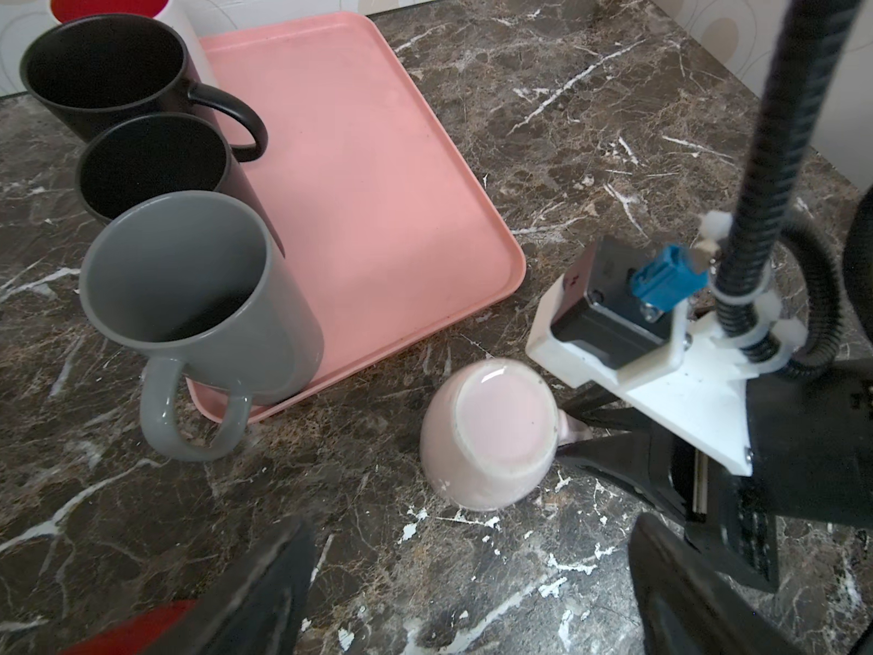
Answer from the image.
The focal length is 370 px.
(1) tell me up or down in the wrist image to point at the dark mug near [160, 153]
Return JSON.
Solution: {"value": "up"}
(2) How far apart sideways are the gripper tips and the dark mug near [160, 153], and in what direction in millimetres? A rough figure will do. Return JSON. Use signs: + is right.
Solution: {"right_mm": -195}
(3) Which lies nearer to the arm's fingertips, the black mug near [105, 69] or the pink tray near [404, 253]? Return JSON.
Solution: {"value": "pink tray"}
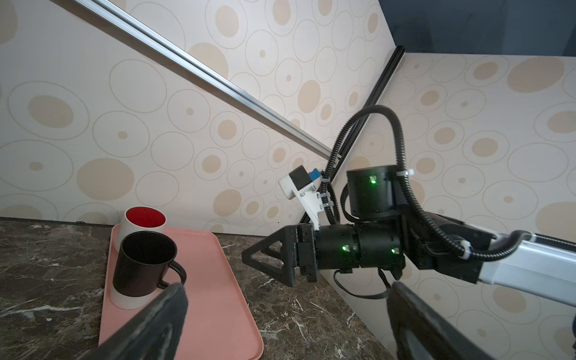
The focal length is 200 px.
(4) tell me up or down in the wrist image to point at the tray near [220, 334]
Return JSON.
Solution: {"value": "down"}
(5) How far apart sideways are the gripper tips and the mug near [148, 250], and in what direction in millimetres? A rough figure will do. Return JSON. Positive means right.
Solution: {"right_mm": -268}
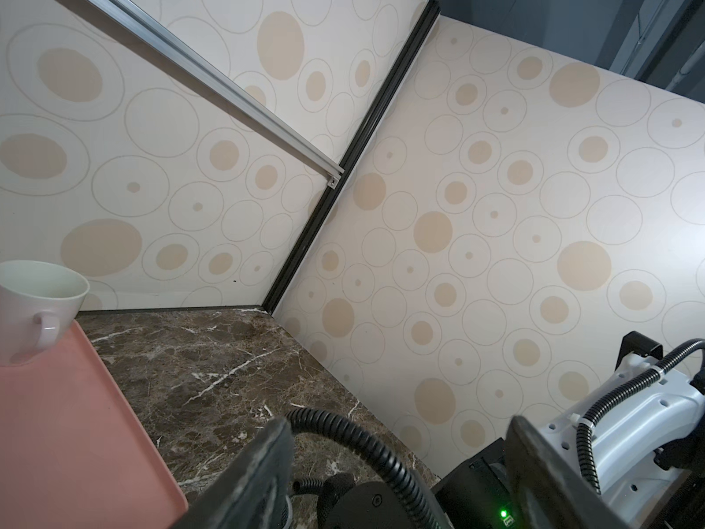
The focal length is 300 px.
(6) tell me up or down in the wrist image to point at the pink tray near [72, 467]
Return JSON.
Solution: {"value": "down"}
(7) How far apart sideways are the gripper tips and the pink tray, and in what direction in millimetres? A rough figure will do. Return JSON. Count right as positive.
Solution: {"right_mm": -338}
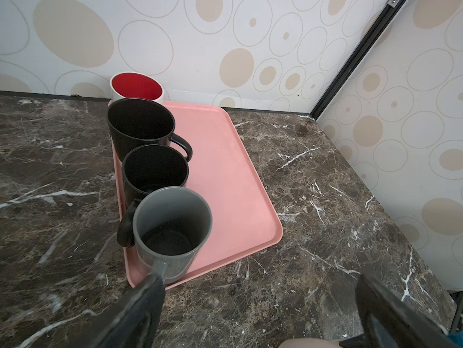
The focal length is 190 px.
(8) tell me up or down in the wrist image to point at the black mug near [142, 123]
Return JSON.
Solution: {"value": "up"}
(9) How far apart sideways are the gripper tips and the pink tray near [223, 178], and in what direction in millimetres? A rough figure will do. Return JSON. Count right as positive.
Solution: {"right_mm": -71}
